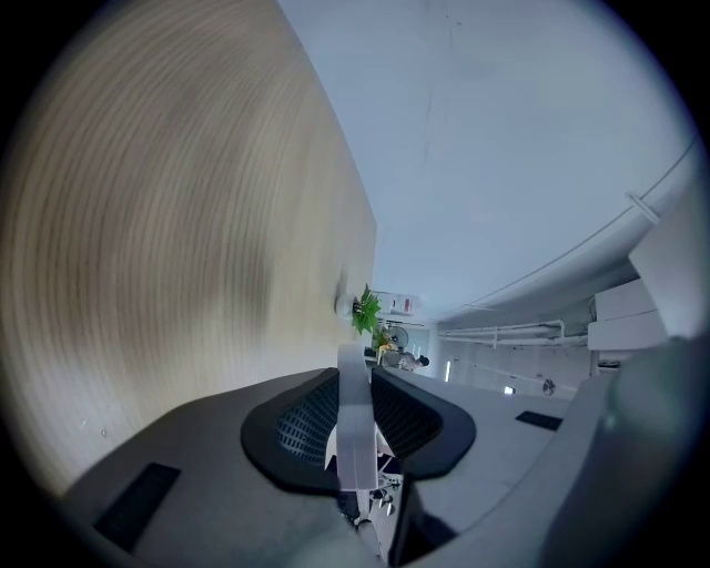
How far from pixel column 363, row 393 is the case at column 354, row 428 in millimetres? Answer in a sentence. distance from the case at column 354, row 428 to pixel column 363, row 393 is roughly 23 mm
How far is pixel column 366, row 393 located from pixel column 464, row 402 in millimetres? Answer in a sentence. The distance separating pixel column 366, row 393 and pixel column 464, row 402 is roughly 62 mm.
I'm wondering how far pixel column 403, row 436 is from pixel column 399, row 401. Give it in millimetres. Answer in a sentence. The estimated distance from pixel column 403, row 436 to pixel column 399, row 401 is 19 mm.
Could you check if the case at column 354, row 428 is closer to the camera than 130 mm? (yes/no) yes
Length of the straight line joining pixel column 325, row 412 and pixel column 353, row 356 in millimetres? Answer in a sentence. From pixel column 325, row 412 to pixel column 353, row 356 it is 43 mm.
Which one is less deep in the scene, pixel column 464, row 402 or pixel column 366, row 393? Answer in a sentence. Of the two, pixel column 464, row 402 and pixel column 366, row 393, the one nearest the camera is pixel column 464, row 402.
